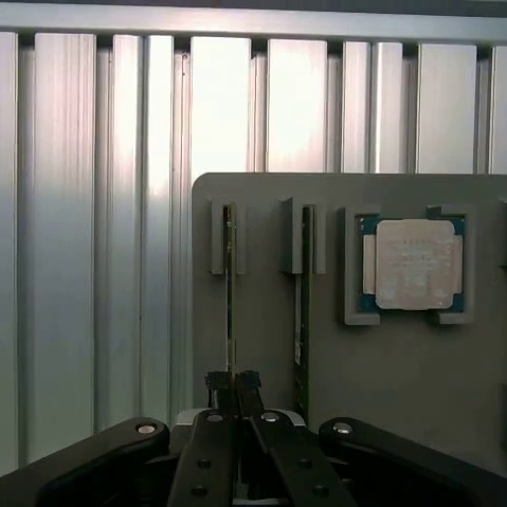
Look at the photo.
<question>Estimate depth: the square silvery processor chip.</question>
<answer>Maybe 19.8 centimeters.</answer>
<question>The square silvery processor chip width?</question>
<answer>That'd be about 4.2 centimeters.</answer>
